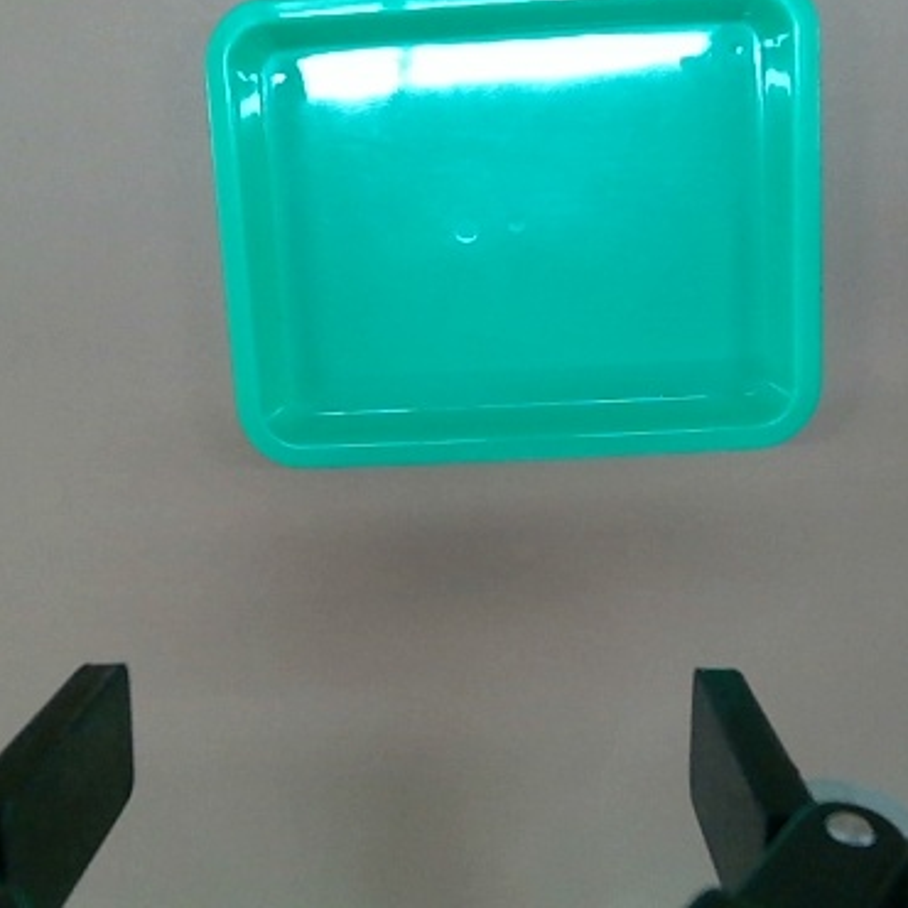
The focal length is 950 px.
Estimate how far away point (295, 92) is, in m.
0.545
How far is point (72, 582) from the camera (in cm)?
60.3
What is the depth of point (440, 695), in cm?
60.4
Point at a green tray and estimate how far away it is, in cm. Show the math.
Location: (523, 202)
Edge pixels: (222, 234), (817, 203)
Apparent size = sqrt((817 - 222)**2 + (234 - 203)**2) = 596 px
True size ~ 32.9 cm
Distance from the camera = focal length * true size / apparent size = 950 * 32.9 / 596 = 52.4 cm
